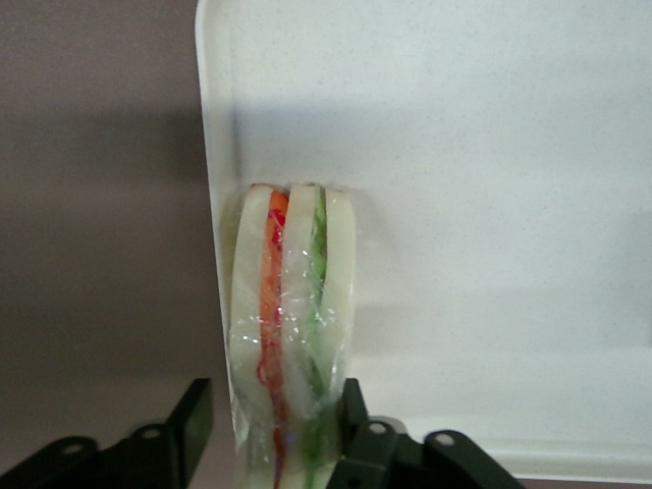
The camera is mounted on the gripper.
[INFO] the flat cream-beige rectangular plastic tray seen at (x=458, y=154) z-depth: 17.5 cm
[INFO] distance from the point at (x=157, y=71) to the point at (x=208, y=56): 2.5 cm
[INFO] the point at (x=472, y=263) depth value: 19.5 cm
